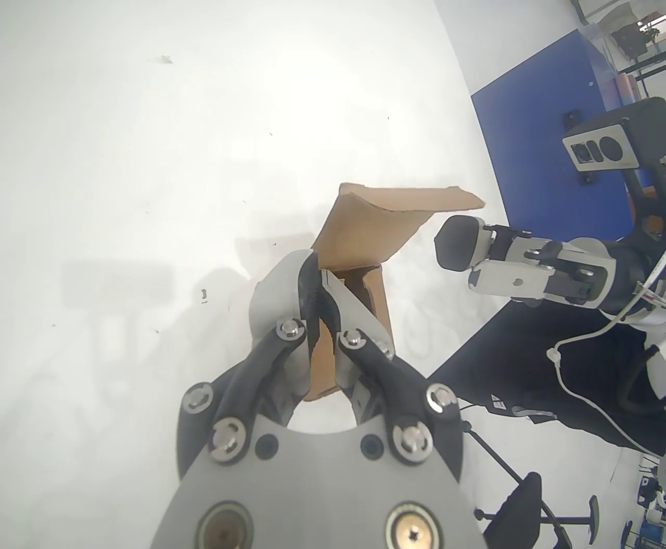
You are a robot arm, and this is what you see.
> From where this photo was taken, how far away is point 558,360? Give it in centimetres. Roughly is fine. Answer in JSON.
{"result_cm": 57}
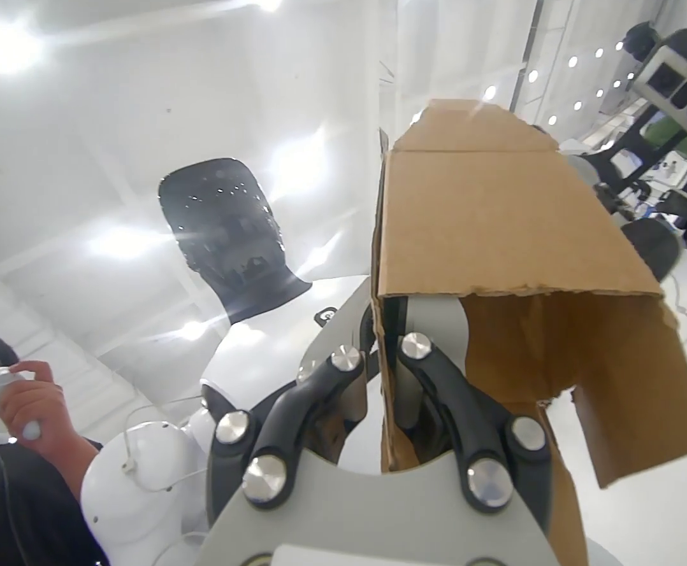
> From where this photo was taken, how far away is the carton @ 498,225? Give it in centimetres. Roughly is fine. Answer in JSON.
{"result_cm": 10}
